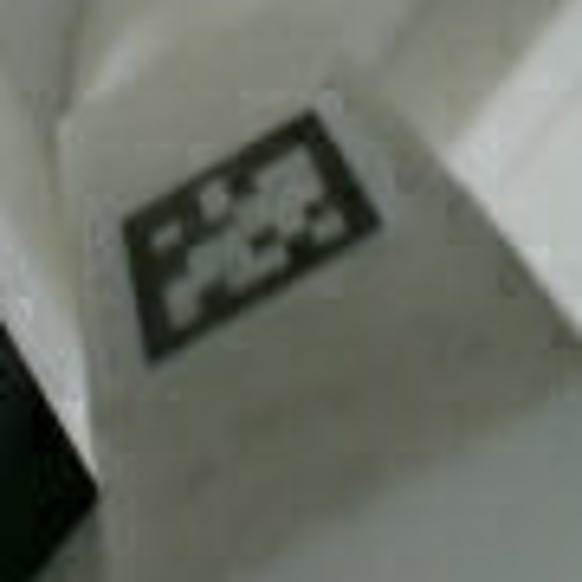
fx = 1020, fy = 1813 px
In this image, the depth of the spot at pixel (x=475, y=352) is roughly 7 centimeters.
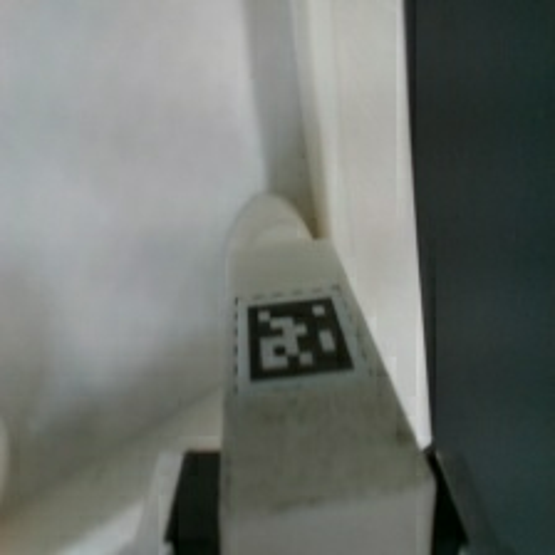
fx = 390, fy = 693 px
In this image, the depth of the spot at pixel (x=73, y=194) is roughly 13 centimeters.
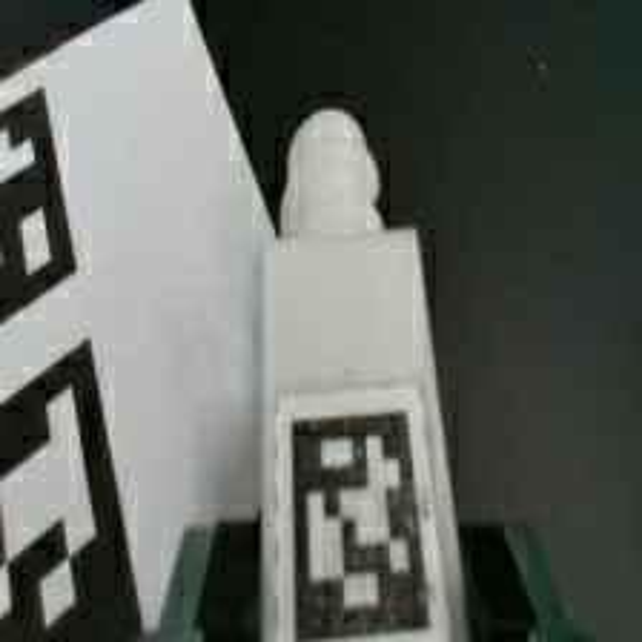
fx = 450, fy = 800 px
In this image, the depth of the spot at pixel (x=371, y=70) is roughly 15 centimeters.
